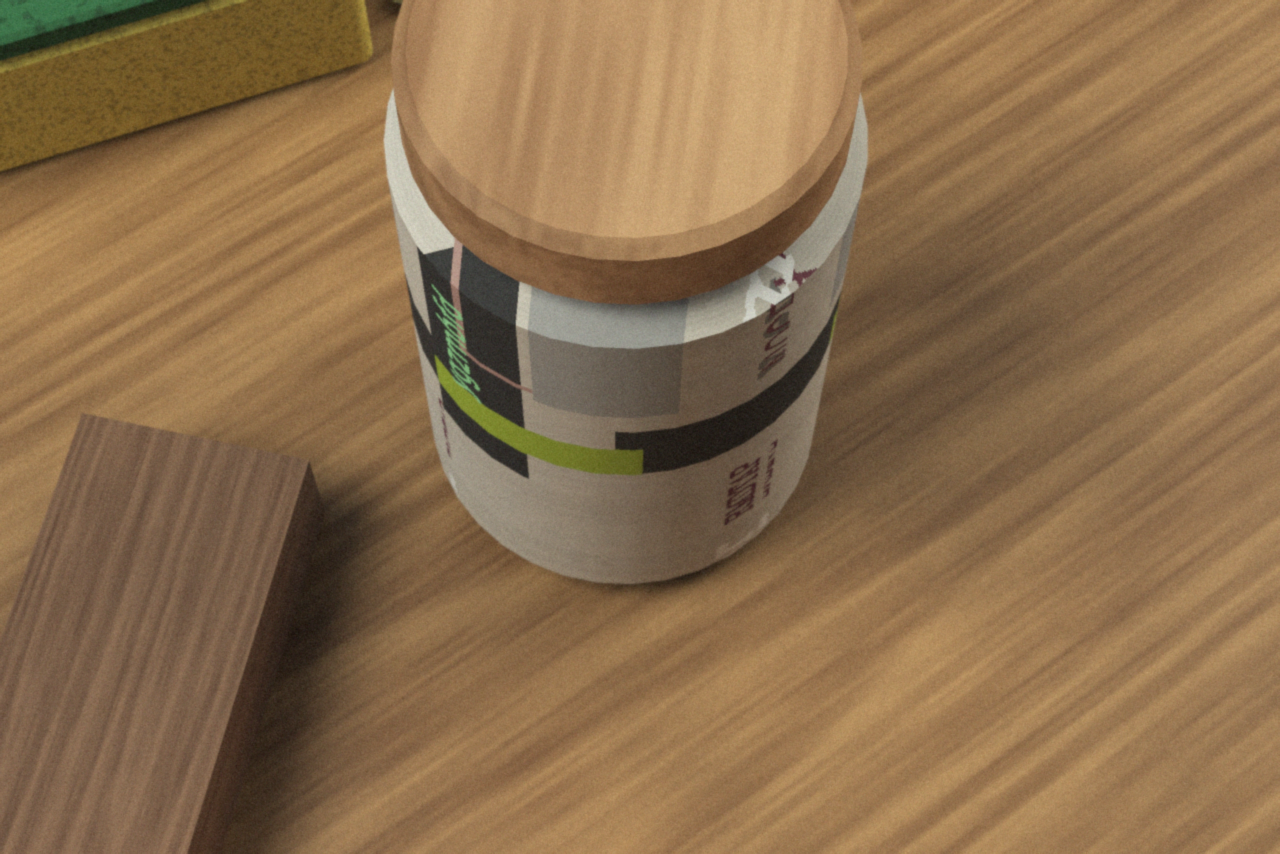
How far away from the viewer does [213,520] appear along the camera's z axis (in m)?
0.34

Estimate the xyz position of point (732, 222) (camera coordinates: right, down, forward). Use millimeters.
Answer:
(11, -24, 260)

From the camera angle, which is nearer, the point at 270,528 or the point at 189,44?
the point at 270,528

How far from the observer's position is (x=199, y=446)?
0.34 metres

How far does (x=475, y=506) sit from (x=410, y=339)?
41 millimetres

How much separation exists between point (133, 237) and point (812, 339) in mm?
141

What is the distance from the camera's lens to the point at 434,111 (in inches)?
10.45

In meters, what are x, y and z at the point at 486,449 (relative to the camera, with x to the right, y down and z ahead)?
(-0.023, 0.003, 0.320)

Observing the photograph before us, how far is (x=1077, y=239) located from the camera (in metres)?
0.39

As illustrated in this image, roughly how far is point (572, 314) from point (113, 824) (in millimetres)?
108

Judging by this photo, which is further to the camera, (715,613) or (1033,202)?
(1033,202)

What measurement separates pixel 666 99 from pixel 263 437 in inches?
5.02

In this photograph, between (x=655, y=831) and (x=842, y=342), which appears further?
(x=842, y=342)

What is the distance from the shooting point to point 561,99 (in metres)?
0.27

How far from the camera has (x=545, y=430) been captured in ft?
0.99

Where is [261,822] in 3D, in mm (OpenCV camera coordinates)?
(-59, 62, 340)

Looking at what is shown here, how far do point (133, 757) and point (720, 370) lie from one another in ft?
0.35

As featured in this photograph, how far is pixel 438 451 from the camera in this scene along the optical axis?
1.175 ft

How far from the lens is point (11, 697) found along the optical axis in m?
0.33

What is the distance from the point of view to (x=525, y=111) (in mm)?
266

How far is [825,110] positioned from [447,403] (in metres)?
0.08
